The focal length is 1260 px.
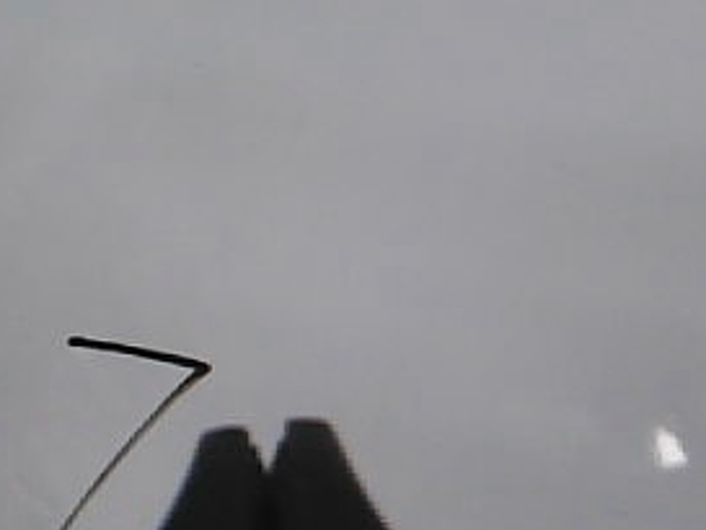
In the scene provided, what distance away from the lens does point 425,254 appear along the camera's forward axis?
1.092ft

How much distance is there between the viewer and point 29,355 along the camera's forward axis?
0.373 metres

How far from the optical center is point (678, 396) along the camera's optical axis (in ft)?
1.009

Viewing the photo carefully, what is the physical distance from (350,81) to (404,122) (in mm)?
20

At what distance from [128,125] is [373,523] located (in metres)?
0.289

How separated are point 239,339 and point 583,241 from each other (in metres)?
0.097

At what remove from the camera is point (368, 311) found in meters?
0.337

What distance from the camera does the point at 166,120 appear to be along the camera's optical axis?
365 millimetres

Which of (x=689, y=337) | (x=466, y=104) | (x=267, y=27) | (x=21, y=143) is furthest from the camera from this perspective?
(x=21, y=143)

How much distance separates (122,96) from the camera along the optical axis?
0.372m

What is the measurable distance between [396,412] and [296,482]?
9.11 inches

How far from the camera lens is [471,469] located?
32.3 centimetres

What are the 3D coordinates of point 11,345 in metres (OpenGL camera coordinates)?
(-0.102, -0.024, -0.376)

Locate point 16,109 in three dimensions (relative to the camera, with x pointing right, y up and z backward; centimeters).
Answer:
(-10.4, 4.8, -38.5)

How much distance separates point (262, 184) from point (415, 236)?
0.047 m

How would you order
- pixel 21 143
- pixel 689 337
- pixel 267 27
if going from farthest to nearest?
1. pixel 21 143
2. pixel 267 27
3. pixel 689 337

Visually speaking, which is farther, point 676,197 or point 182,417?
point 182,417

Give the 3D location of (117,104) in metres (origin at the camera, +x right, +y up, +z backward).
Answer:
(-0.070, 0.048, -0.372)

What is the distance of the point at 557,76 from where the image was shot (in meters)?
0.325

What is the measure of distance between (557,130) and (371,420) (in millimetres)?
89

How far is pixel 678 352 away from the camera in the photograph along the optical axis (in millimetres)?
308

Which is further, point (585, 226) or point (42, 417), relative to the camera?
point (42, 417)

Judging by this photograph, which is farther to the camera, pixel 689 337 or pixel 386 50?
pixel 386 50
